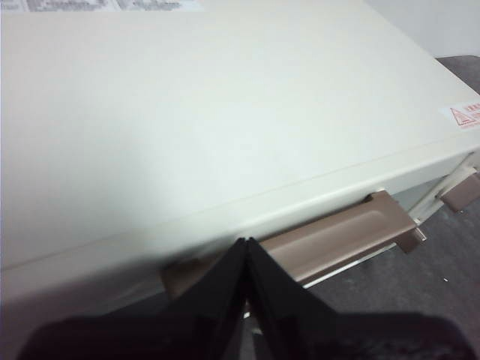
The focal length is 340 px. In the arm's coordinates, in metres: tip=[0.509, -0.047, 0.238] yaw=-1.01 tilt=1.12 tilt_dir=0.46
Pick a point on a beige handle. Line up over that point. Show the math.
Beige handle: pixel (313, 249)
Going straight down, the gripper lands at: (240, 282)
Offset right in the image ≈ 0.038 m
Offset up in the image ≈ 0.025 m
Image right, in the arm's axes = (cos(yaw), sin(yaw)) = (cos(-1.01), sin(-1.01)) = (0.532, -0.847)
Image up, in the arm's axes = (-sin(yaw), cos(yaw)) = (0.847, 0.532)
Move = offset right × image right + offset up × image up = 0.038 × (0.532, -0.847) + 0.025 × (0.847, 0.532) = (0.041, -0.019) m
Target = tip + move = (0.509, -0.047) + (0.041, -0.019) = (0.550, -0.066) m
Distance to move = √(0.041² + (-0.019)²) = 0.045 m
Already lined up (within 0.02 m)? 0.045 ≥ 0.02, so no
